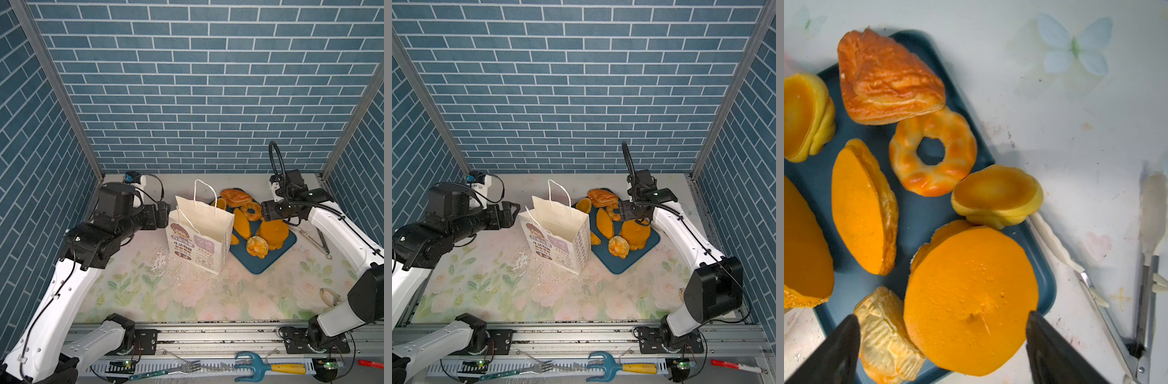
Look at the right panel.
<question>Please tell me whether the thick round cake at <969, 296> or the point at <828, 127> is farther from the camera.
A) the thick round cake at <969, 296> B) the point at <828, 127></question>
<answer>B</answer>
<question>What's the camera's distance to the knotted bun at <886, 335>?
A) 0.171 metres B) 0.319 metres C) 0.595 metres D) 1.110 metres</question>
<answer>A</answer>
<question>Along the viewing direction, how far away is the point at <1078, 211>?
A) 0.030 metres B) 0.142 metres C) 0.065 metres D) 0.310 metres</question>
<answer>D</answer>
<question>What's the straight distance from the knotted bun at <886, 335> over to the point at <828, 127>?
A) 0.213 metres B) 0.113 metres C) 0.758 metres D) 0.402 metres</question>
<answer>A</answer>
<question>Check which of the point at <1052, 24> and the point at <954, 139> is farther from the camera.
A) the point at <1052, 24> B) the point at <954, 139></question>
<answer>A</answer>
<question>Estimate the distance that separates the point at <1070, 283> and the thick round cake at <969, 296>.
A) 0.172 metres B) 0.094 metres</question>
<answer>A</answer>
